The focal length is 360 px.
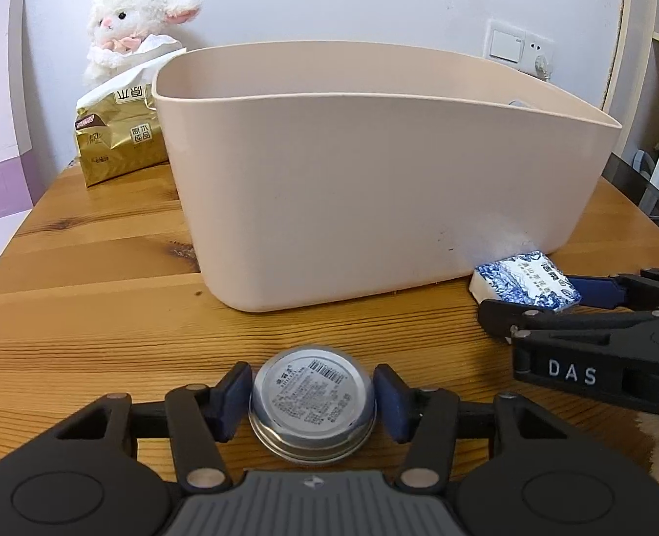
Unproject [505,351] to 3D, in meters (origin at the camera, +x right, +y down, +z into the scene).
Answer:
(0.097, 0.045, 0.182)

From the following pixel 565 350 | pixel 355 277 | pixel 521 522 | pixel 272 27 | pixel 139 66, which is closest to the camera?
pixel 521 522

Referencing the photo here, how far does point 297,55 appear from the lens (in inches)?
10.56

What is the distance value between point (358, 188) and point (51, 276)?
0.224 meters

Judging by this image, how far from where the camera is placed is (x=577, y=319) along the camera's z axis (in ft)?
0.397

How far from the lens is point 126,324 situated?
18.2cm

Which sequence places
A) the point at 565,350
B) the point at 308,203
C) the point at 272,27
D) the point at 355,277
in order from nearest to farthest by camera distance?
the point at 565,350, the point at 308,203, the point at 355,277, the point at 272,27

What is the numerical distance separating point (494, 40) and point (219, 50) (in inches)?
20.99

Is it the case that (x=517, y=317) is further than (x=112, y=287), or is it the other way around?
(x=112, y=287)

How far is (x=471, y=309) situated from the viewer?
205mm

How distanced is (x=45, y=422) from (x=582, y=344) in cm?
23.8

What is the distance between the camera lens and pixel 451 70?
0.311 meters

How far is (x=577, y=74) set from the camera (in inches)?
22.77

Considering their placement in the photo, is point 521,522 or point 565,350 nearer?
point 521,522

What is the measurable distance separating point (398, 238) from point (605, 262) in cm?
22.8

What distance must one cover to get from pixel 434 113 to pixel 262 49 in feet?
0.667

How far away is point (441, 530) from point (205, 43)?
59.5cm

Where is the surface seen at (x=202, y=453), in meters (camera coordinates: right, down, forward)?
(-0.026, 0.038, 0.066)

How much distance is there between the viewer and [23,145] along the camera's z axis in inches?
15.41

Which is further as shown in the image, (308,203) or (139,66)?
(139,66)

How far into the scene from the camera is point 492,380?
16.8 centimetres

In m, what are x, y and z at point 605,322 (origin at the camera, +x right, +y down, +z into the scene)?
(0.109, 0.020, 0.112)

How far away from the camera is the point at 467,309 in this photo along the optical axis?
20.5 cm
